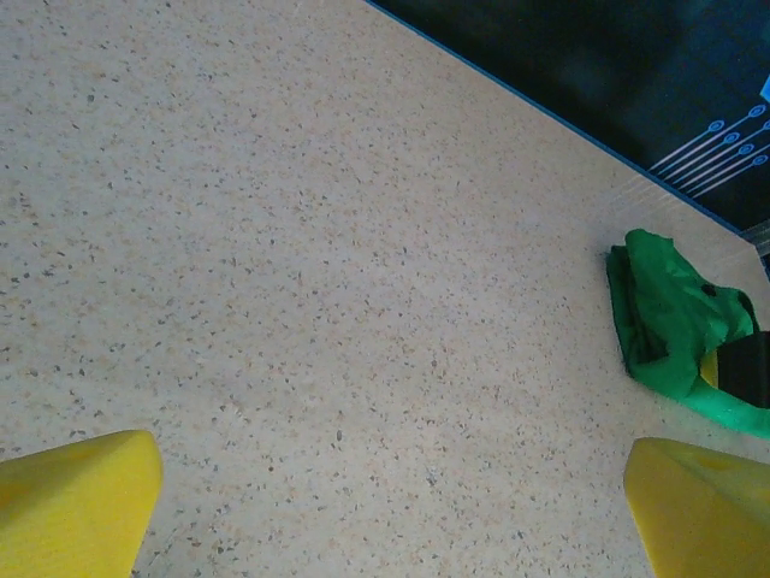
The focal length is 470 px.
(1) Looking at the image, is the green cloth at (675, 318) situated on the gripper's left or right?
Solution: right
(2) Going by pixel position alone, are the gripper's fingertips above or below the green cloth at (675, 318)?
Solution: below
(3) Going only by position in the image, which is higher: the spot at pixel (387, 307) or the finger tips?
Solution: the spot at pixel (387, 307)
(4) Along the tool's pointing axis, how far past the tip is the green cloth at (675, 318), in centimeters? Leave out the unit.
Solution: 29.3
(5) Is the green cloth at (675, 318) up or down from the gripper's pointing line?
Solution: down
